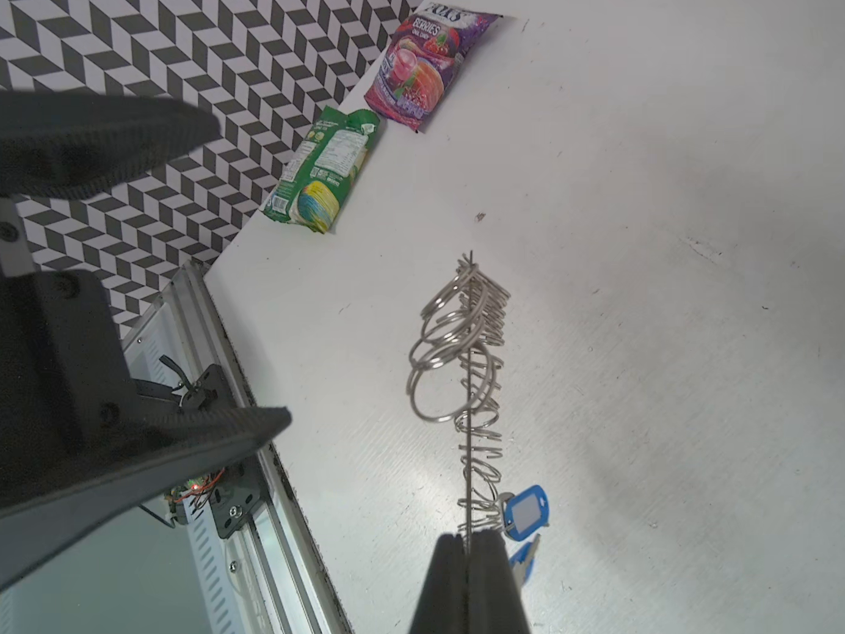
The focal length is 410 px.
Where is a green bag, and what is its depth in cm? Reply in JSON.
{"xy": [325, 164], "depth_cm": 51.3}
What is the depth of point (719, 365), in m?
0.28
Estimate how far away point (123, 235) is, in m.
0.53
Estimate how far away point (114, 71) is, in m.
0.44
